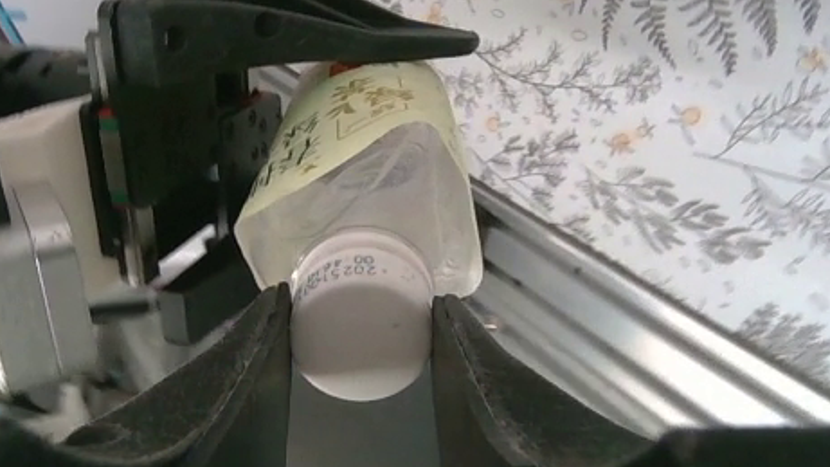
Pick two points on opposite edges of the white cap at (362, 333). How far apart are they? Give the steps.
True span ≈ 3.5 cm
Opposite edges: (362, 229), (362, 401)
Span in the image = 401 - 229 = 172 px
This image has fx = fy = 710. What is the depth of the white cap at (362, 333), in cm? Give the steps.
Distance = focal length · true span / span in the image = 710 · 3.5 / 172 = 14.4 cm
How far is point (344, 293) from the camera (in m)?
0.136
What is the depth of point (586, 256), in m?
0.408
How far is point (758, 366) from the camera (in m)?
0.331
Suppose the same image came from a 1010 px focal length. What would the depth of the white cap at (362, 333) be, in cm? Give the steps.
Distance = focal length · true span / span in the image = 1010 · 3.5 / 172 = 20.6 cm
